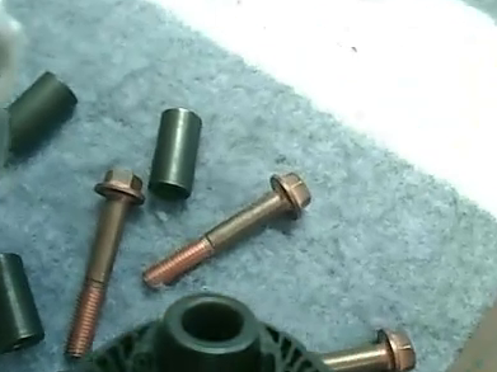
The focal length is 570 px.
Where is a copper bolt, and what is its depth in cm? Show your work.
Location: (289, 197)
Endpoints: (168, 283), (303, 182)
Span in the image = √((303 - 168)² + (283 - 182)²) = 169 px
Real span ≈ 6.8 cm
Distance from the camera = focal length × real span / span in the image = 570 × 6.8 / 169 = 22.9 cm
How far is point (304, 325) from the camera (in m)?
0.229
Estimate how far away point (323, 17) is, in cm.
27.3
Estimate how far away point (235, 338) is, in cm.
11.3
